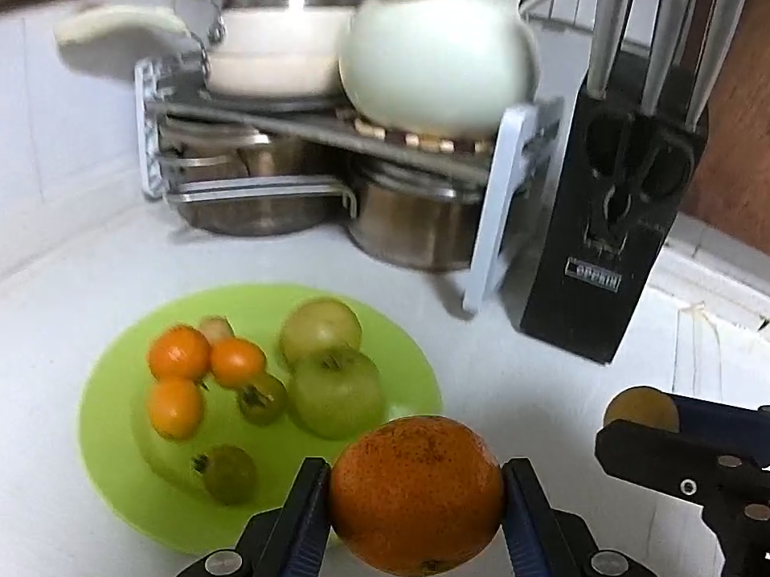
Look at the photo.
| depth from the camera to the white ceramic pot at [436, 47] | 28 centimetres |
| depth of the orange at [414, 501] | 10 centimetres |
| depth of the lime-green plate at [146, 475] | 23 centimetres |
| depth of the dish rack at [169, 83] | 42 centimetres |
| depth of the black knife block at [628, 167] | 28 centimetres |
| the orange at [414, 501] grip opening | 4 centimetres |
